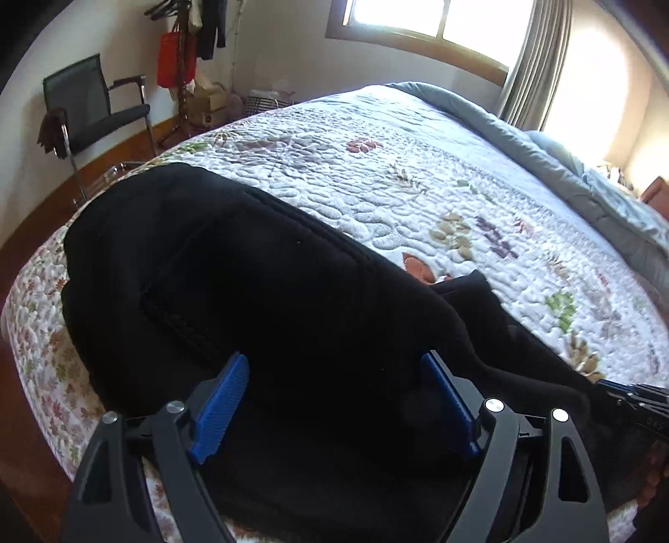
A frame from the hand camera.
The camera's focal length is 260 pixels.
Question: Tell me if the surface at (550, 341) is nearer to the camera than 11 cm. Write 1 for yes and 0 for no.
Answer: 0

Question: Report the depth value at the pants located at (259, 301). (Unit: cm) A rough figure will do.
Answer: 12

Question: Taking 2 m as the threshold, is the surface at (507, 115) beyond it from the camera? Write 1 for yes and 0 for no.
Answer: 0

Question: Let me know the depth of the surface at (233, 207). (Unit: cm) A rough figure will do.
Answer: 13

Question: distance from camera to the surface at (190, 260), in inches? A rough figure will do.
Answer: 5

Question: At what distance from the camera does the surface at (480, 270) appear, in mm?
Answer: 232

